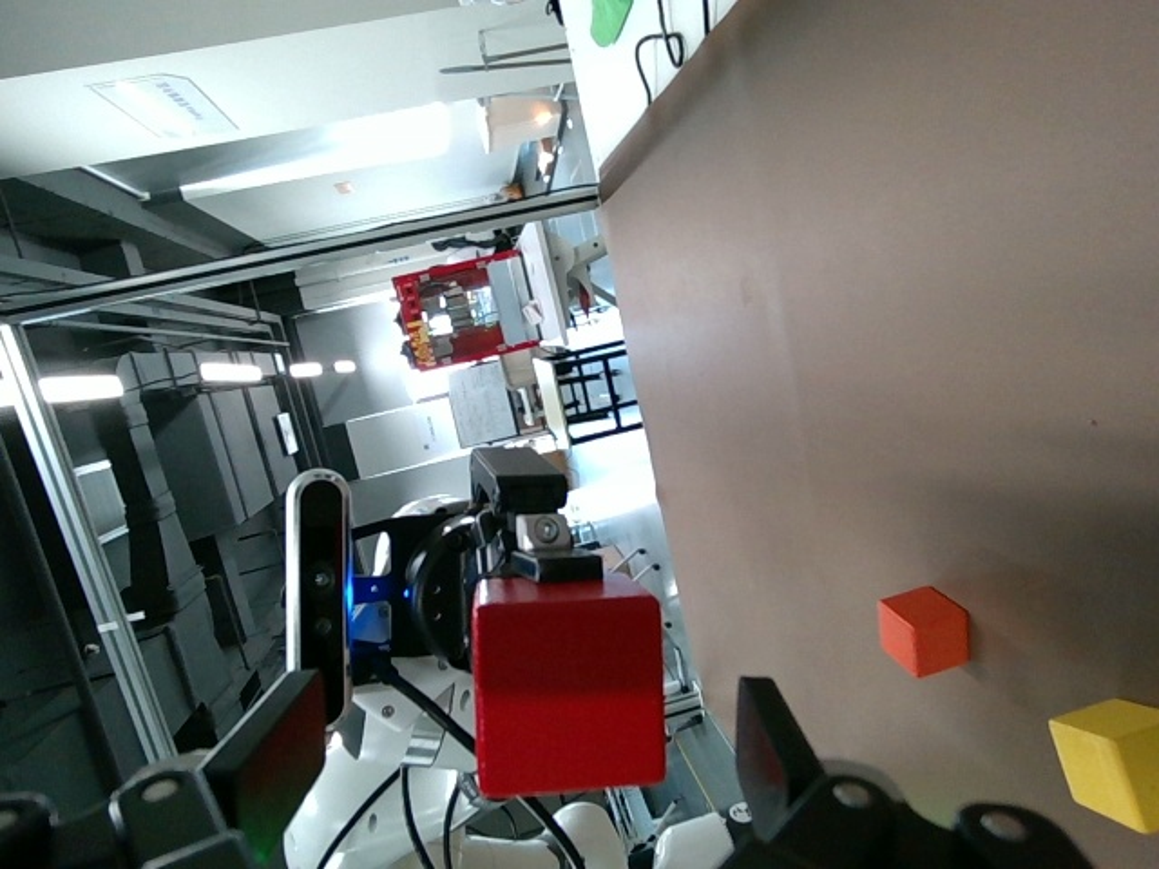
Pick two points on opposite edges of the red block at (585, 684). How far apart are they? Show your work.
Physical span ≈ 4.8 cm
Opposite edges: (477, 688), (662, 682)
Apparent span = √((662 − 477)² + (688 − 682)²) = 185 px
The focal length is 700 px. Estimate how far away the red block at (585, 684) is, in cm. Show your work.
Depth = focal length × physical span ÷ apparent span = 700 × 4.8 ÷ 185 = 18.2 cm
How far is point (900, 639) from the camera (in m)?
0.57
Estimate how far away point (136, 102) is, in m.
2.64
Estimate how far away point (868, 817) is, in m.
0.10
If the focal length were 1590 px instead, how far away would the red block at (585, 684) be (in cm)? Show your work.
Depth = focal length × physical span ÷ apparent span = 1590 × 4.8 ÷ 185 = 41.3 cm
